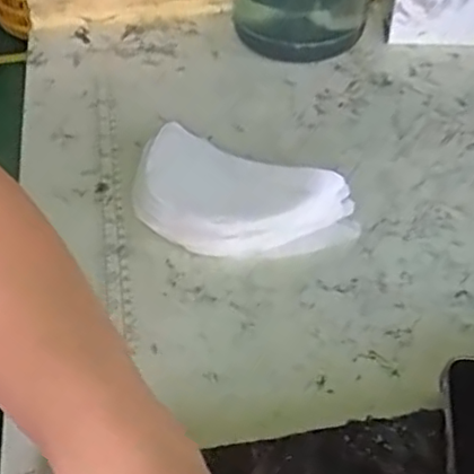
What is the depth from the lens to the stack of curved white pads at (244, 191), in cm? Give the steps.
Edge pixels: (138, 167), (357, 235)
Physical size across the line of sight ≈ 15.4 cm
Size in the image = √((357 − 138)² + (235 − 167)²) = 229 px
Focal length ≈ 680 px
Distance from the camera = focal length × physical size ÷ size in the image = 680 × 15.4 ÷ 229 = 45.7 cm
